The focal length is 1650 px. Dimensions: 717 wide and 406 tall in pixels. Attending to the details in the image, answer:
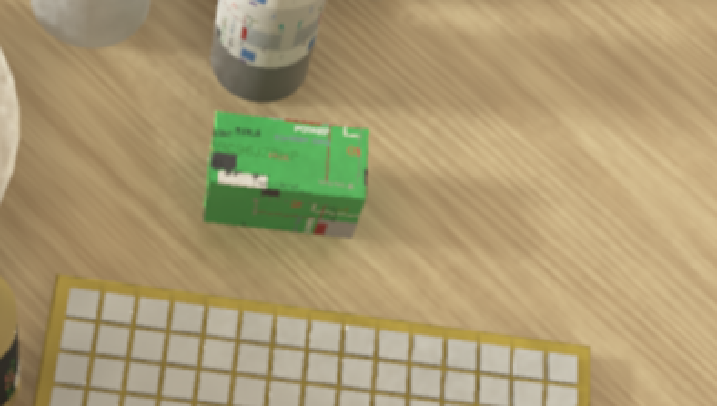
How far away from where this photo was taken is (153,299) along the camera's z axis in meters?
0.898

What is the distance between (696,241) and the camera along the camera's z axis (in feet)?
3.248

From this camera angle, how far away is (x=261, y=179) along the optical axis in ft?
2.965

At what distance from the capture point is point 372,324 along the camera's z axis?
0.916 meters

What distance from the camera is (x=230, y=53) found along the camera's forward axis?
952 mm
